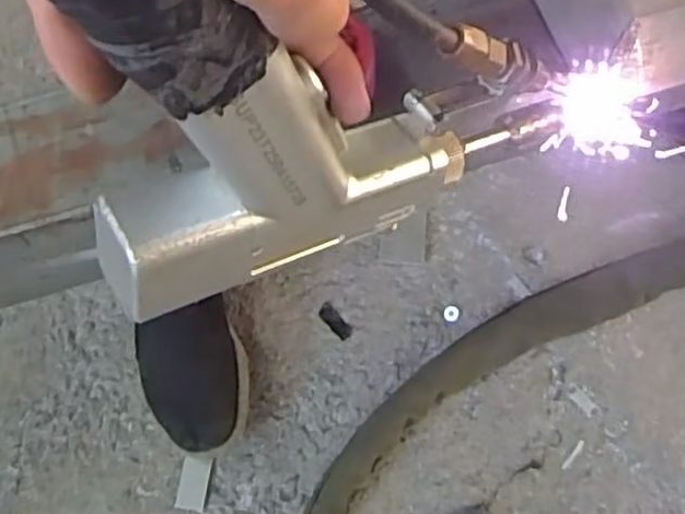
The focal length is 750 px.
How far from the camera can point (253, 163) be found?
22.9 cm

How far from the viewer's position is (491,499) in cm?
73.2

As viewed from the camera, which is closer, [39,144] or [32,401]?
[39,144]

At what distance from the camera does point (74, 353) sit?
0.801 metres

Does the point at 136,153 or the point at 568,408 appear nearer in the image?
the point at 136,153

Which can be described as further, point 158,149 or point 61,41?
point 158,149

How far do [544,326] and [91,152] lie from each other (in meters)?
0.512

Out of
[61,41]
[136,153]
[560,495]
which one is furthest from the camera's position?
[560,495]

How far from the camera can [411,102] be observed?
29.5 centimetres

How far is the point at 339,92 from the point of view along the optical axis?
0.789 ft

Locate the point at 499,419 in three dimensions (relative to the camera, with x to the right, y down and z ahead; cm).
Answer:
(15.9, 16.4, 75.8)

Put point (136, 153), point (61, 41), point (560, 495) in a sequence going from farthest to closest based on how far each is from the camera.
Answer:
1. point (560, 495)
2. point (136, 153)
3. point (61, 41)

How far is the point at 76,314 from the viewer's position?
2.672ft

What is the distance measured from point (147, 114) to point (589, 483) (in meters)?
0.573

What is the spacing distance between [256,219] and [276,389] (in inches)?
21.59

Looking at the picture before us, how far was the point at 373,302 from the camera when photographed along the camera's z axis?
81.5 cm

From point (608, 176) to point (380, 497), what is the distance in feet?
1.399

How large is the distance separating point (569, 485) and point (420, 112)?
560 mm

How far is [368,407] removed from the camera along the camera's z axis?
0.769 m

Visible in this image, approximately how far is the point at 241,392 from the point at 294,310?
0.112 meters

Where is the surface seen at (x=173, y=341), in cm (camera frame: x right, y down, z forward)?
(-16.8, 8.4, 75.1)

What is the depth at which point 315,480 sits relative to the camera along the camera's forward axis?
74.5 cm

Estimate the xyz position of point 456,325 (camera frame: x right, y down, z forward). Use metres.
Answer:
(0.121, 0.073, 0.795)
